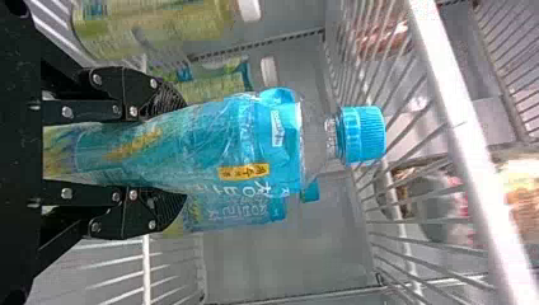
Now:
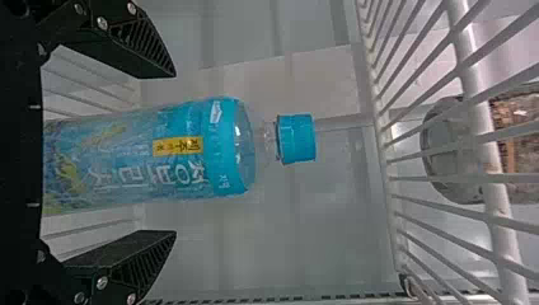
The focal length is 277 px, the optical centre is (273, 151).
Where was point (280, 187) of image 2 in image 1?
[294, 220]
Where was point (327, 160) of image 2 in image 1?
[324, 201]
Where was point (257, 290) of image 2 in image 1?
[282, 293]
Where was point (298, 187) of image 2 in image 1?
[306, 220]
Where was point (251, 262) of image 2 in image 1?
[277, 274]
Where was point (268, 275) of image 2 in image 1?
[289, 282]
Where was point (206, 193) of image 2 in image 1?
[265, 220]
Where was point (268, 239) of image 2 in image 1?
[288, 257]
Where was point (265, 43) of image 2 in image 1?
hidden
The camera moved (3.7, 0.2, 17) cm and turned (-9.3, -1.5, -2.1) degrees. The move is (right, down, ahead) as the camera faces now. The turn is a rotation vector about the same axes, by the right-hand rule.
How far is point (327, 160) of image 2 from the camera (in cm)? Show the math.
Match in image 1: (324, 201)
Lens distortion: small
With the camera's turn undone = (324, 201) rotated by (9.3, 1.5, 2.1) degrees = (330, 158)
Parallax in x = 330 - 327 = 3 px, too small to triangulate
Depth ≈ 31.6 cm
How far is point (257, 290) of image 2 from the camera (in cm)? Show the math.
Match in image 1: (282, 293)
Lens distortion: small
With the camera's turn undone = (282, 293) rotated by (9.3, 1.5, 2.1) degrees = (284, 241)
Parallax in y = 241 - 290 = -49 px
Pixels from centre = 241 - 151 = 90 px
Depth = (focal length · move down - pixels from centre · move ahead) / parallax = (277 · 0.2 - 90 · 17) / (-49) = (55.4 - 1530) / (-49) = -1474.6 / (-49) = 30.1 cm
